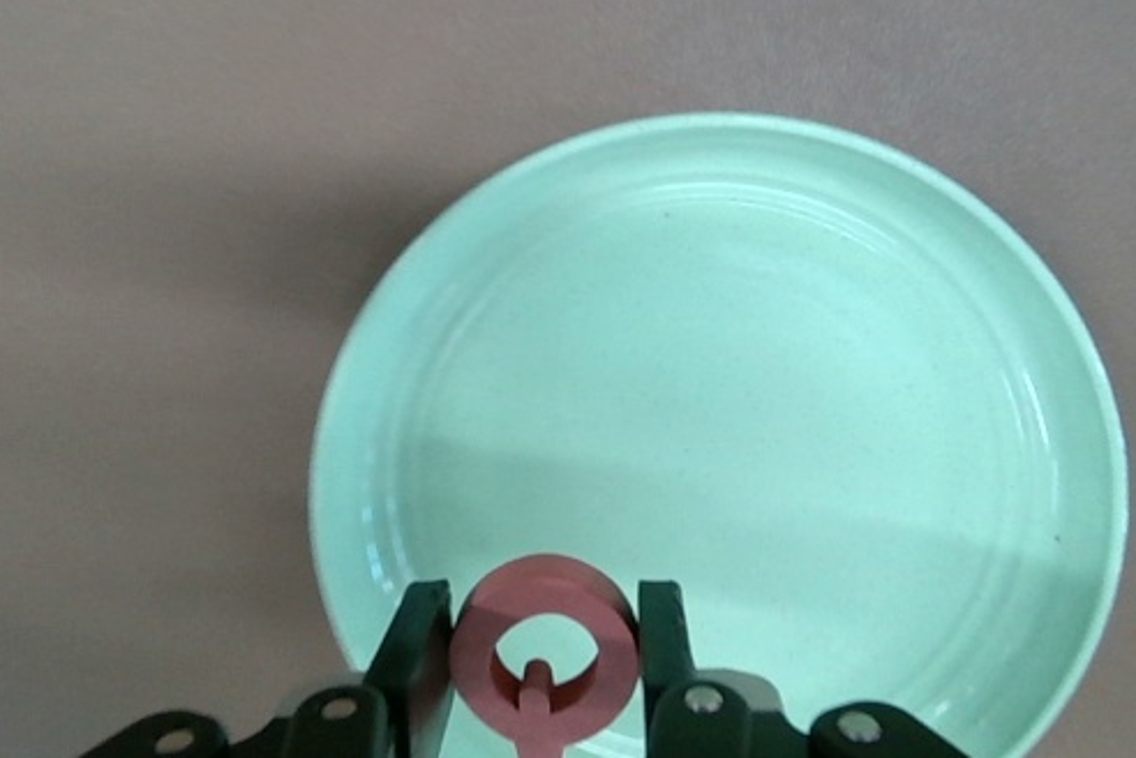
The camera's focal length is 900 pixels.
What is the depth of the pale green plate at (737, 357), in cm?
21.2
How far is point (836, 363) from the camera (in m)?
0.230
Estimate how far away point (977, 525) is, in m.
0.232
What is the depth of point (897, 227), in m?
0.218
